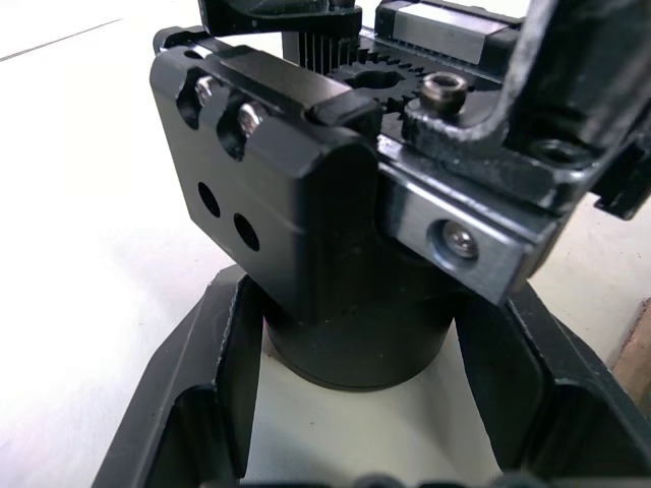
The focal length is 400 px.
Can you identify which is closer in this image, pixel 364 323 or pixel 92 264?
pixel 364 323

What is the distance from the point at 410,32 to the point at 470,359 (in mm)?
64

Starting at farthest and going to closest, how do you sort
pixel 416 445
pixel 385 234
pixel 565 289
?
1. pixel 565 289
2. pixel 416 445
3. pixel 385 234

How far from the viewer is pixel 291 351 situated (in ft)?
0.286

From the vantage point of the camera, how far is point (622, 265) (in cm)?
12.3

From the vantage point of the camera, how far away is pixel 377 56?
7.1 cm

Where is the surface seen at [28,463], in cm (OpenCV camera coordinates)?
(-6.0, 4.5, 8.0)

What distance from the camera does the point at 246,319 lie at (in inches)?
2.87

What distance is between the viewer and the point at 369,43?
77mm

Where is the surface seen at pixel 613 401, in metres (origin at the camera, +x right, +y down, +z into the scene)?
(0.041, 0.023, 0.056)

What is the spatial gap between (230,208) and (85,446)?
6.3cm

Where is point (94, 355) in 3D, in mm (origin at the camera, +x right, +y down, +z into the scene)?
(-57, 28, 97)

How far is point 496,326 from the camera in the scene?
7.0 cm

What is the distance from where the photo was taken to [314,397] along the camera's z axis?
0.093 metres

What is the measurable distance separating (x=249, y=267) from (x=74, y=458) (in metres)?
0.057

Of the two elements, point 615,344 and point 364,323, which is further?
point 615,344

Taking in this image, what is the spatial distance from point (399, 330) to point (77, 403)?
0.240 feet

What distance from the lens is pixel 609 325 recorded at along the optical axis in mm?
107

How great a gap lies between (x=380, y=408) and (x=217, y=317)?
4.6cm

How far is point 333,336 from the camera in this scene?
0.255 ft

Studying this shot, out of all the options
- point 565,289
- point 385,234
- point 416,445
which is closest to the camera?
point 385,234

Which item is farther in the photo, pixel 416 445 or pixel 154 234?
pixel 154 234

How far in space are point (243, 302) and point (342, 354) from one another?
0.076ft
